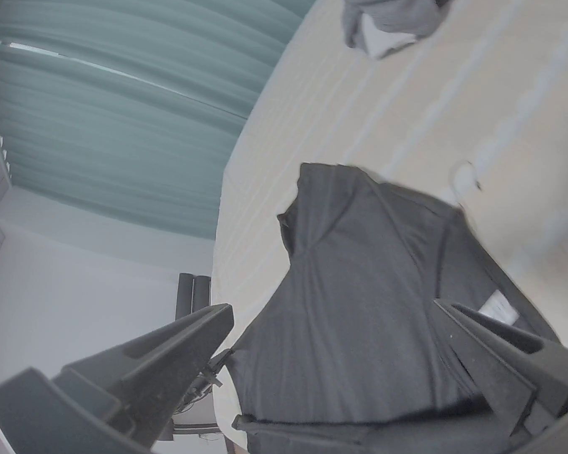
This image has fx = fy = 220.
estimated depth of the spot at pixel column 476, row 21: 4 in
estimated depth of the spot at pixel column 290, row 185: 18 in
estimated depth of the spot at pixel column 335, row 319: 10 in
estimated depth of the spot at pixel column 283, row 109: 25 in
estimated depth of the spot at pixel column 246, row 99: 55 in
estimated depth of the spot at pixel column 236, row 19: 38 in
